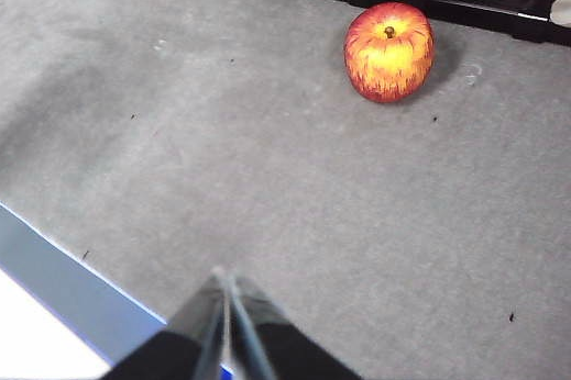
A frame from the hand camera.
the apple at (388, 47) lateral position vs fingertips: right: 0.123 meters
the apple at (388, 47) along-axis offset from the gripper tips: 0.274 meters
